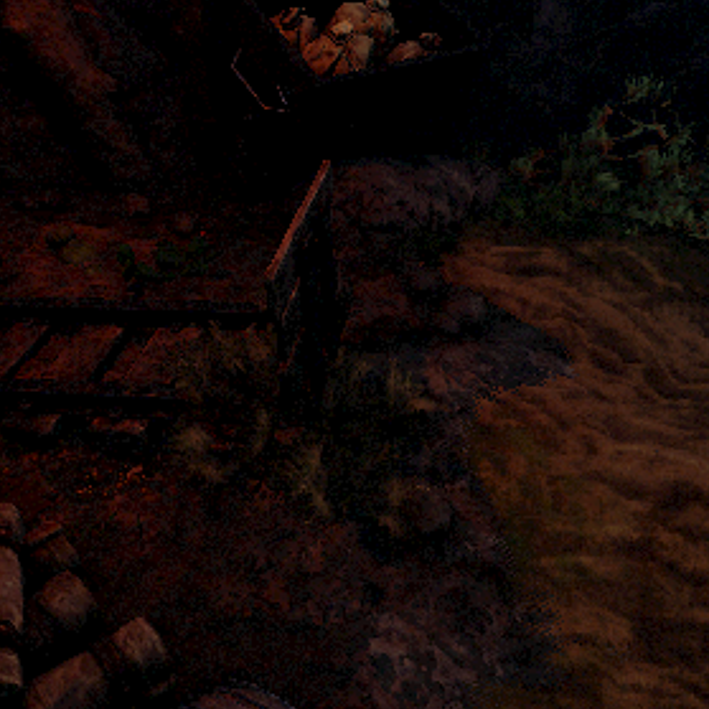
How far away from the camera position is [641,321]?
487cm

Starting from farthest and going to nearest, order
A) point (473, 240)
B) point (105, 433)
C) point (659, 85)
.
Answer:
1. point (659, 85)
2. point (473, 240)
3. point (105, 433)

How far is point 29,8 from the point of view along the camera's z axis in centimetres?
500

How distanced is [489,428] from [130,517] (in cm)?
160

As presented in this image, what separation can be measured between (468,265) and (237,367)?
2.33m

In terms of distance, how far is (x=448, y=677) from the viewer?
9.34 ft

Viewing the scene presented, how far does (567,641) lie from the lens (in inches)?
119

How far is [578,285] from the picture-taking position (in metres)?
5.10

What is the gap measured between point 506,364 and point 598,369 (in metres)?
0.53

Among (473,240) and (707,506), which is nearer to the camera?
(707,506)

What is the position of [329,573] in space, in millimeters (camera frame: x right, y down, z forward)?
(-97, 756, 3089)

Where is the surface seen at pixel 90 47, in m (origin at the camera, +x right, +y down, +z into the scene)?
(-1.92, -2.25, 5.57)

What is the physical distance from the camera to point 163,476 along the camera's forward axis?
11.3 ft

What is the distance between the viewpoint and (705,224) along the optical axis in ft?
18.9

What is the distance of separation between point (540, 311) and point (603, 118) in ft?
7.63

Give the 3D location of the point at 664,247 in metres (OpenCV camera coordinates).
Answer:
(2.07, -0.76, 5.45)

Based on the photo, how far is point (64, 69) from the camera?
5201mm

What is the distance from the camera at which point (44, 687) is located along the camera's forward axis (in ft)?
7.83

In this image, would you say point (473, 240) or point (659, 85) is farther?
point (659, 85)

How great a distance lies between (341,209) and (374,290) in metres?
0.74

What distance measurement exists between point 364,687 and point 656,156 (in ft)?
15.8

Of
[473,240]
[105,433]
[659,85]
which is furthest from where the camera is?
[659,85]

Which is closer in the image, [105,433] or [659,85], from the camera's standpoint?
[105,433]
